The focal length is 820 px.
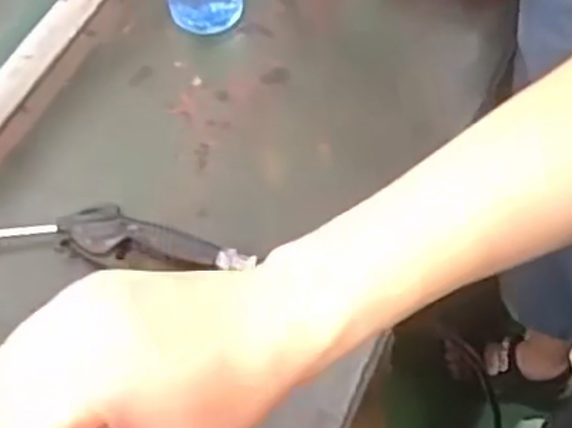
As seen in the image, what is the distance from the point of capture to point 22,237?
27.06 inches

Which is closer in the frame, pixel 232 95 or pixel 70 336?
pixel 70 336

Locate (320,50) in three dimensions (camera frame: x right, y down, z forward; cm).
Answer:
(3.5, -16.0, 80.7)

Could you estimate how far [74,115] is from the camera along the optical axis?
747mm

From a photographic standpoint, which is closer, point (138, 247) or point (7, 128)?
point (138, 247)

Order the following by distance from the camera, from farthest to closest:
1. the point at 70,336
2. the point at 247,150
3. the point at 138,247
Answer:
the point at 247,150 → the point at 138,247 → the point at 70,336

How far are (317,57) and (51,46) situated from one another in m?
0.25

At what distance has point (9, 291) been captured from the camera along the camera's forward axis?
677 millimetres

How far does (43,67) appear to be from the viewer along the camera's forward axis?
0.80m

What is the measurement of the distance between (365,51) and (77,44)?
27.3 cm

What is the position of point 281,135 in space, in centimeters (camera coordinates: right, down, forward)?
(-0.2, -7.1, 74.8)

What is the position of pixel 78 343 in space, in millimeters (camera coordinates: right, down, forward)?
(-73, 46, 300)

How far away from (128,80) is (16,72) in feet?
0.33

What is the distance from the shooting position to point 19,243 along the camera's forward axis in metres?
0.69

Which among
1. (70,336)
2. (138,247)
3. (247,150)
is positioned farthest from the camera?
(247,150)

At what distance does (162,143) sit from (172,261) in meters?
0.13

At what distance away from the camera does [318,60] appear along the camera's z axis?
800 mm

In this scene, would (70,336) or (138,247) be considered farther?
(138,247)

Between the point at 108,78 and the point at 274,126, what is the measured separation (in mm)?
161

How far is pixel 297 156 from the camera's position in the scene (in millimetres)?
738

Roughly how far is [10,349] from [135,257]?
13.68 inches

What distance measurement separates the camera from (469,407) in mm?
1264

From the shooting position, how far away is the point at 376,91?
789 millimetres
